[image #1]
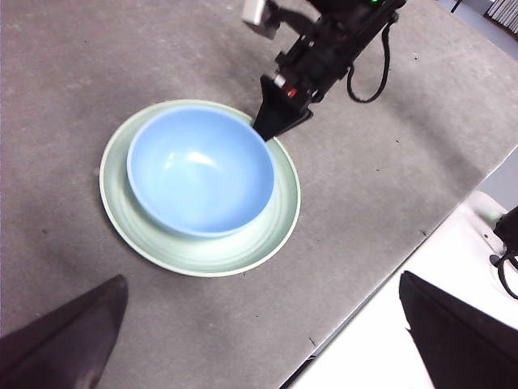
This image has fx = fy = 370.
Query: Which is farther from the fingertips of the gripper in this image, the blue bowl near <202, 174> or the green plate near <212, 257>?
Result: blue bowl
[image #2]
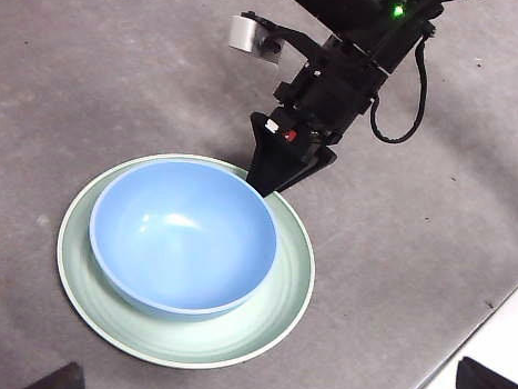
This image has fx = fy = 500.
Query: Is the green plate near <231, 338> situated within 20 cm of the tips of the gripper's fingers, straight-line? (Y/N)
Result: N
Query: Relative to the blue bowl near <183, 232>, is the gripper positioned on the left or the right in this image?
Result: right
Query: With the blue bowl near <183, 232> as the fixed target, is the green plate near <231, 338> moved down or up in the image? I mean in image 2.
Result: up
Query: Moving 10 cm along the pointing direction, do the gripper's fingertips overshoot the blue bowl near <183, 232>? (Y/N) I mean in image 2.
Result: N
